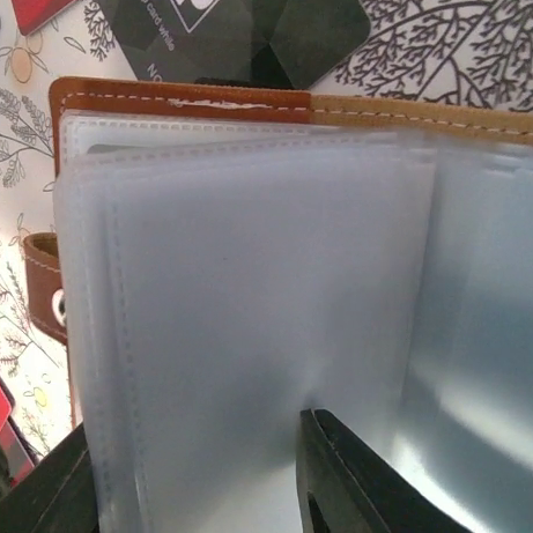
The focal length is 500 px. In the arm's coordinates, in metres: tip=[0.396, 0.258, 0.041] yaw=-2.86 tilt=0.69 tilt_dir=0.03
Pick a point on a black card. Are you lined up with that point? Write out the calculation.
Black card: at (250, 30)
Spot straight below the gripper: (216, 436)
Offset right in the picture ≈ -0.013 m (measured parallel to the ground, though from here the point appears right of the landing spot)
Offset up in the picture ≈ 0.075 m
Picture right, in the arm's axes = (cos(yaw), sin(yaw)) = (cos(-2.86), sin(-2.86)) = (-0.961, -0.278)
Picture up, in the arm's axes = (-sin(yaw), cos(yaw)) = (0.278, -0.961)
Move = offset right × picture right + offset up × picture up = -0.013 × (-0.961, -0.278) + 0.075 × (0.278, -0.961) = (0.033, -0.068) m
Goal = tip + move = (0.396, 0.258) + (0.033, -0.068) = (0.429, 0.190) m
Length of the move = √(0.033² + (-0.068)²) = 0.076 m
Lined up (within 0.02 m)? 0.076 ≥ 0.02, so no
